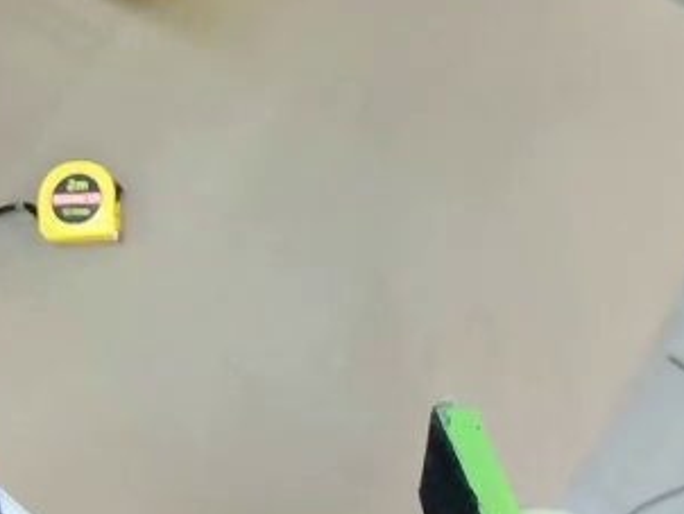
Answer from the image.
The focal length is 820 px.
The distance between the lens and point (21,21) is 62.3 cm.
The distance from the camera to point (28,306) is 57.0 cm.
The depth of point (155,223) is 58.1 cm.
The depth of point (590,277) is 56.3 cm.
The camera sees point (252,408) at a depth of 55.0 cm.
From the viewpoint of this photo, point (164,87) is 60.4 cm away.
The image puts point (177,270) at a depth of 57.3 cm.
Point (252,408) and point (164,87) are 24.8 cm apart.
